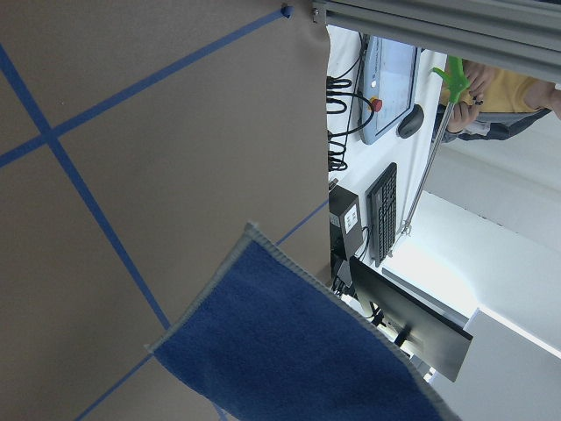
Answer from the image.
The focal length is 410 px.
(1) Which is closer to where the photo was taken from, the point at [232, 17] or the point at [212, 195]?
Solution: the point at [232, 17]
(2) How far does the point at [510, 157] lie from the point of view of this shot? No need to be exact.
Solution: around 228 cm
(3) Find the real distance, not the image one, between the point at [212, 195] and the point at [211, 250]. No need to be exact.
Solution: around 10 cm
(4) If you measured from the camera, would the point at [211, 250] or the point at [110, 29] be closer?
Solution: the point at [110, 29]
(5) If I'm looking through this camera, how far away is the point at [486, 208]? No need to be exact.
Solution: around 242 cm
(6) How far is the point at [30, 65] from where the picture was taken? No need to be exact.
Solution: around 34 cm
